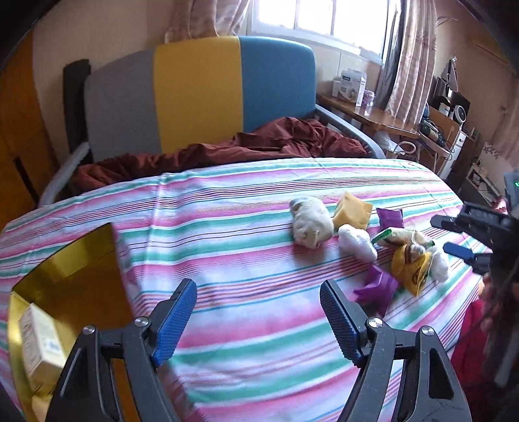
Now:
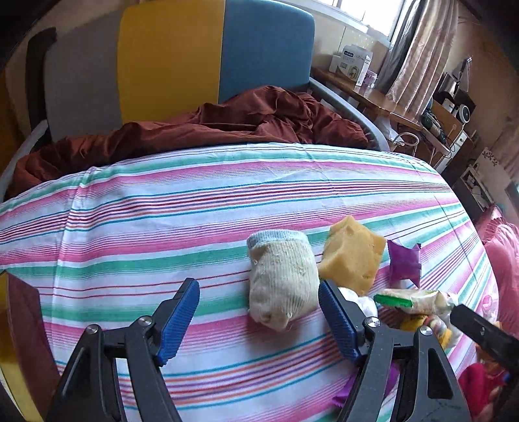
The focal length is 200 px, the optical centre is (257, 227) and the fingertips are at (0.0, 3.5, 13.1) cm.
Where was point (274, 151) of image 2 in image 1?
[296, 163]
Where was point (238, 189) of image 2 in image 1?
[276, 184]
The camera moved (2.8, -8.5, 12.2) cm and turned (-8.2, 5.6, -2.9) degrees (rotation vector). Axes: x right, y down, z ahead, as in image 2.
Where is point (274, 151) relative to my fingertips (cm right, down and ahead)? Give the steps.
In image 1: (296, 163)
Lens distortion: too large to triangulate
Estimated depth ~ 27.7 cm
Right of the camera ~ 2.4 cm
Down from the camera ~ -11.1 cm
Offset = (right, down, depth) - fingertips = (2.4, -11.1, 27.7) - (0.0, 3.5, 13.1) = (2.4, -14.6, 14.6) cm
Would the fingertips close on that exact spot? no
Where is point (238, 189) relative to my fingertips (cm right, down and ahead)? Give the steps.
In image 1: (276, 184)
Lens distortion: small
Corrected for the turn = (276, 184) rotated by (8.2, -5.6, 2.9) degrees = (260, 154)
Disparity in y = 154 - 189 = -35 px
Pixels from centre = 154 - 227 = -73 px
Depth = (focal length * move down - pixels from centre * move ahead) / disparity = (200 * (-8.5) - (-73) * 12.2) / (-35) = (-1700 - (-890.6)) / (-35) = -809.4 / (-35) = 23.1 cm
Right of the camera = (x - centre x) * depth / focal length = (238 - 257) * 23.1 / 200 = -2.2 cm
Down from the camera = (y - centre y) * depth / focal length = (189 - 227) * 23.1 / 200 = -4.4 cm
Offset = (right, down, depth) - fingertips = (-2.2, -4.4, 23.1) - (0.0, 3.5, 13.1) = (-2.2, -7.9, 10.0) cm
Would the fingertips close on that exact spot? no
